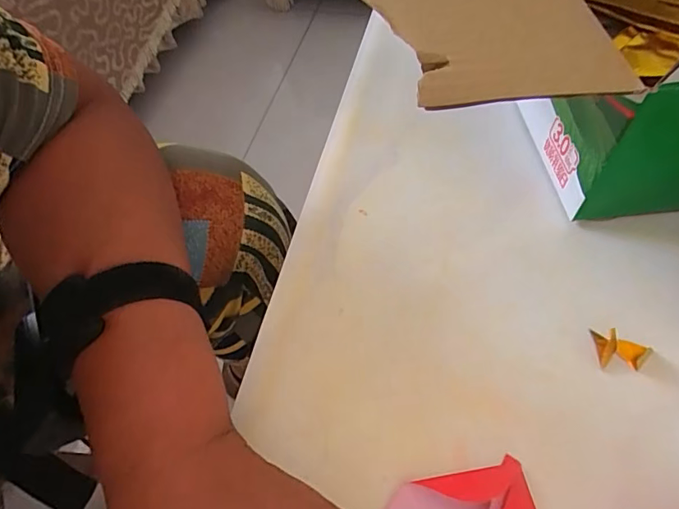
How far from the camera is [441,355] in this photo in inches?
10.92

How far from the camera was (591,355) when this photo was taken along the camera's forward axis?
0.274 meters

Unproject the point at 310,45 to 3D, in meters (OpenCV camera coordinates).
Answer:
(-0.073, -0.533, 1.184)

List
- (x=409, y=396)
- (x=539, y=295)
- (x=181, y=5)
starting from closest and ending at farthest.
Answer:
(x=409, y=396) < (x=539, y=295) < (x=181, y=5)

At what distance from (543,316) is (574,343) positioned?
0.022 meters

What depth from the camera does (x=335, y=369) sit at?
0.907 ft

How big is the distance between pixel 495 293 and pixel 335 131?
0.569ft

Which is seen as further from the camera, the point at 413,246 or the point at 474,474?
the point at 413,246

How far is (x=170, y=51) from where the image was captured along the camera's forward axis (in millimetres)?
1116

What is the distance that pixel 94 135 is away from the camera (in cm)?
26.4

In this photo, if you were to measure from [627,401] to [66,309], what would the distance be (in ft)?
0.957

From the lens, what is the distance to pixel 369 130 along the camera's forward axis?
38.0 cm

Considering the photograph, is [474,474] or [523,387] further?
[523,387]

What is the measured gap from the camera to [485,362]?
27.5 cm

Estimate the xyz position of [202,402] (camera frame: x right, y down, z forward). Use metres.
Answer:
(-0.061, 0.065, 0.220)

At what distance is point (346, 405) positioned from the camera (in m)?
0.266

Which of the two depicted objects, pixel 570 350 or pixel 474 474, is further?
pixel 570 350

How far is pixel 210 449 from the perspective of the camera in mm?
210

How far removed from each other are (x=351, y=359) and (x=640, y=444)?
6.02 inches

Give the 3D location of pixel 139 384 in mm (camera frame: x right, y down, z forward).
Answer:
(-85, 55, 210)

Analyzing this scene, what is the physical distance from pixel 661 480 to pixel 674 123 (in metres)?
0.178

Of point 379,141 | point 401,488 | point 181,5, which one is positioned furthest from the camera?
point 181,5
